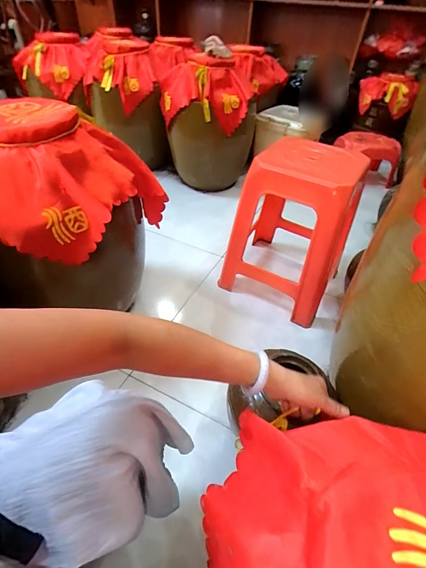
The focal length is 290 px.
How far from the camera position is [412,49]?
5.168ft

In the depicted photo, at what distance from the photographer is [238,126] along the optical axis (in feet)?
4.098

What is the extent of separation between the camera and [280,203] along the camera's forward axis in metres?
1.072

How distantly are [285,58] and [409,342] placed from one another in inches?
85.40

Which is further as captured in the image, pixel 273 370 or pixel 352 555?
pixel 273 370

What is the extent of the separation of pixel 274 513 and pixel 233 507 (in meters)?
0.051

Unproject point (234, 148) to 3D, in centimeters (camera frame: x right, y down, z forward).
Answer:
(10.0, -62.2, 135.5)

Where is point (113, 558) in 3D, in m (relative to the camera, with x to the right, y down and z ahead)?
(-0.181, 0.499, 0.536)

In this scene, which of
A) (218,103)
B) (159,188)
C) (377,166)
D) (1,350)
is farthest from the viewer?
(377,166)

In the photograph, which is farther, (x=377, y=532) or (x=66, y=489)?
(x=66, y=489)

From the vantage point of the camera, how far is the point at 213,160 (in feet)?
4.594

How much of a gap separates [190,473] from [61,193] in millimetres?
654

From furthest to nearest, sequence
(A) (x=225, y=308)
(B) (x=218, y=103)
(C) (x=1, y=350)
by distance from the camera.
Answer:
(B) (x=218, y=103) → (A) (x=225, y=308) → (C) (x=1, y=350)

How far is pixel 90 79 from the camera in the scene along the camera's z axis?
149.8 cm

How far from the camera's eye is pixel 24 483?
0.324 m

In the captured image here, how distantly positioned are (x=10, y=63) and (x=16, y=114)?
1.379 m

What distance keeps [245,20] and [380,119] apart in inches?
38.05

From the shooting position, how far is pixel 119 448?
1.124 ft

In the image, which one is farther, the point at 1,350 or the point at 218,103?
the point at 218,103

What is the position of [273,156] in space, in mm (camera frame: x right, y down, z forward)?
(170, -359, 826)

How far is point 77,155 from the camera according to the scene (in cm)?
59.6

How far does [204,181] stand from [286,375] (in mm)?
1286

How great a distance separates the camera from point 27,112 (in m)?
0.599
